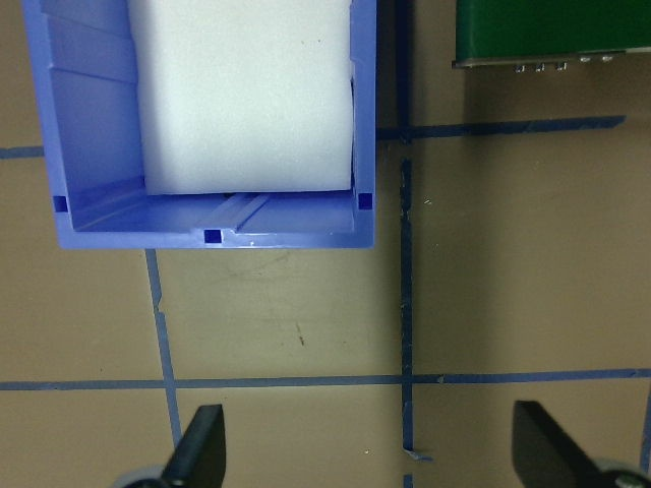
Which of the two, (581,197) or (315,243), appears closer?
(315,243)

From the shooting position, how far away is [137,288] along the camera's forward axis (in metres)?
0.461

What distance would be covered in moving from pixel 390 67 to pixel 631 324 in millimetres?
326

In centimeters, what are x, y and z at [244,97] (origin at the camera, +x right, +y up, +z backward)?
(-6.8, 11.8, -37.5)

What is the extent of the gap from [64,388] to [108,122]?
0.313 metres

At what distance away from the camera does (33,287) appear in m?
0.468

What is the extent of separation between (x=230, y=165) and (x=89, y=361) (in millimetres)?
270

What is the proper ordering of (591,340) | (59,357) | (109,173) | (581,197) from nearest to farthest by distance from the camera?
(109,173) → (581,197) → (591,340) → (59,357)

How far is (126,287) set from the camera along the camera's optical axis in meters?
0.462

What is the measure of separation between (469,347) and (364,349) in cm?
10.1

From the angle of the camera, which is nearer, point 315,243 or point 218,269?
point 315,243

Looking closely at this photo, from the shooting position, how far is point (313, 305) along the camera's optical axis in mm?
455

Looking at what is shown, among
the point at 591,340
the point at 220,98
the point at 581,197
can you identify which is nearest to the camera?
the point at 220,98

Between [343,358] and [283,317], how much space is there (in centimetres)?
7.3

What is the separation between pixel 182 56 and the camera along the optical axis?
369mm

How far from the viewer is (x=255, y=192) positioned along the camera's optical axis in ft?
1.289

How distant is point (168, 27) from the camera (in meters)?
0.364

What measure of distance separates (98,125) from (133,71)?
68 mm

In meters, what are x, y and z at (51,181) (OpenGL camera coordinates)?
(-0.174, 0.039, -0.294)

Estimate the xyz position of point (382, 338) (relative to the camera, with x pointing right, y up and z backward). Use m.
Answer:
(0.052, -0.091, -0.459)

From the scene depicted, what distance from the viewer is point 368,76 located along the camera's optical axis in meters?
0.266

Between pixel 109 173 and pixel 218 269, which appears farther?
pixel 218 269

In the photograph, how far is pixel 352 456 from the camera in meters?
0.498
